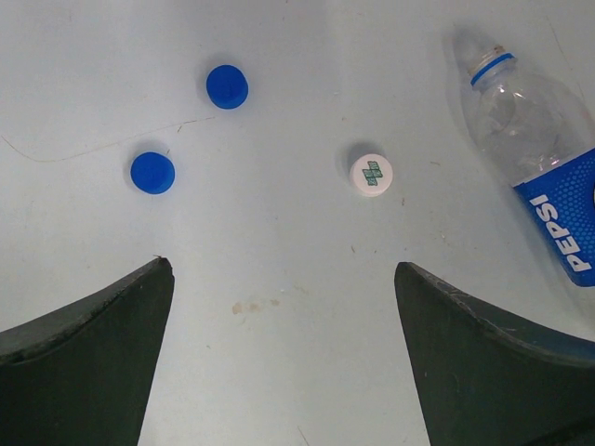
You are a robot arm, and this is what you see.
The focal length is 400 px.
Query: If crop_x is updated from the white cap near (370, 171)'s center x to the blue cap near (228, 87)'s center x, does the crop move toward the right or left? Format: JSON
Result: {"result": "left"}
Query: If a detector's box slid from the Pepsi bottle near (535, 134) onto the white cap near (370, 171) by mistake, did it slide right or left? Format: JSON
Result: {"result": "left"}
Query: Should a planner that only sees the left half of the picture be able to grasp the Pepsi bottle near (535, 134)? Format: JSON
Result: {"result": "no"}
